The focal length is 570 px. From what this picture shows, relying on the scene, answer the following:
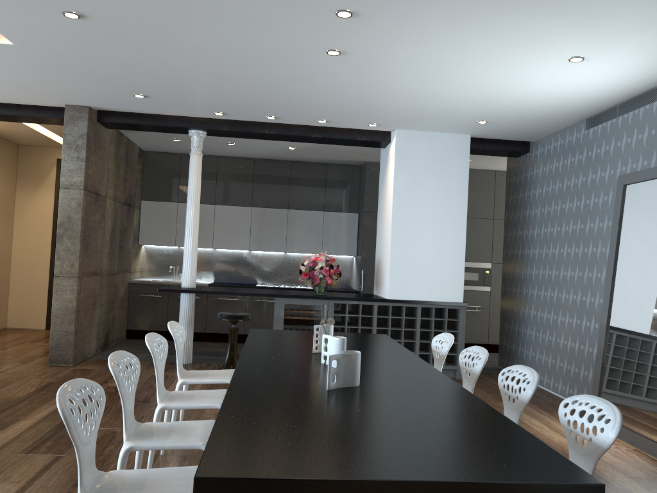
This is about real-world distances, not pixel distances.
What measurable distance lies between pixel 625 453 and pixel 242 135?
5.33 m

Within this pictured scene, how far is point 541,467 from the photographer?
1.80m

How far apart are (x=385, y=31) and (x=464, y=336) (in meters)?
4.12

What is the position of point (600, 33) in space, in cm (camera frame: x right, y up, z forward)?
(185, 145, 387)

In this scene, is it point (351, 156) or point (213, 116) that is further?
point (351, 156)

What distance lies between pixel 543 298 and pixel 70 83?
571cm

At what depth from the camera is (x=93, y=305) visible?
7137 mm

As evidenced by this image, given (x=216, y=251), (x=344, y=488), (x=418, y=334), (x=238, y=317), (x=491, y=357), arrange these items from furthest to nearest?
(x=216, y=251)
(x=491, y=357)
(x=418, y=334)
(x=238, y=317)
(x=344, y=488)

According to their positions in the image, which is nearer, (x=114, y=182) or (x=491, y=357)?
(x=114, y=182)

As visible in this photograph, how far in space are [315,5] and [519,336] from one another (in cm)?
523

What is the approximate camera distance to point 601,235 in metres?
5.61

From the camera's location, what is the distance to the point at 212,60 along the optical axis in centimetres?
481

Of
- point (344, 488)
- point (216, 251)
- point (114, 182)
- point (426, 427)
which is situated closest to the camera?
point (344, 488)

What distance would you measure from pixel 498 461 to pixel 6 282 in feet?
30.5

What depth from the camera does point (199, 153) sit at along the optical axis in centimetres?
710

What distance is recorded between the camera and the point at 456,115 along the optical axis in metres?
6.16

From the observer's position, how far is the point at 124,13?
3963 mm

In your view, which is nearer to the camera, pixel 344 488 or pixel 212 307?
pixel 344 488

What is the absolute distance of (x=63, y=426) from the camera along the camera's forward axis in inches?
169

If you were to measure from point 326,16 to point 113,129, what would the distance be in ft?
15.3

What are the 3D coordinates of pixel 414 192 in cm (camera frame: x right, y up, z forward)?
(104, 65, 690)

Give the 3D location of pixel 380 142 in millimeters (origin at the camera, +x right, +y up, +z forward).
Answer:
(657, 1319, 7243)

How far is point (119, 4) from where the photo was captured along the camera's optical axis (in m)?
3.83
